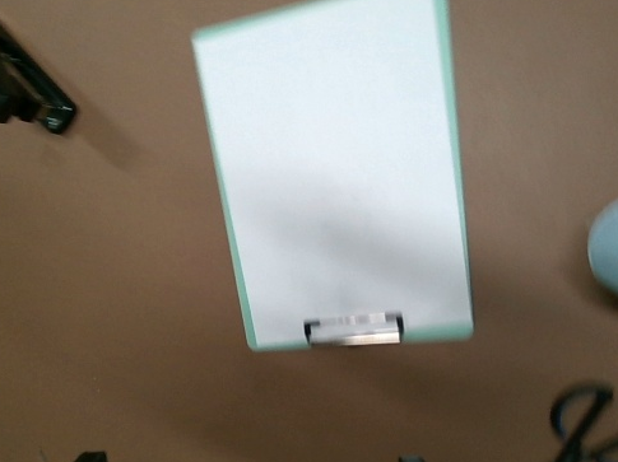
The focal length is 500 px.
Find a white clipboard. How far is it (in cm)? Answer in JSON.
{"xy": [330, 107], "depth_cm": 43.8}
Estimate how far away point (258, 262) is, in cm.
48.9
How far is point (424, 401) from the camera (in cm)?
48.3
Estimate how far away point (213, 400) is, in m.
0.542
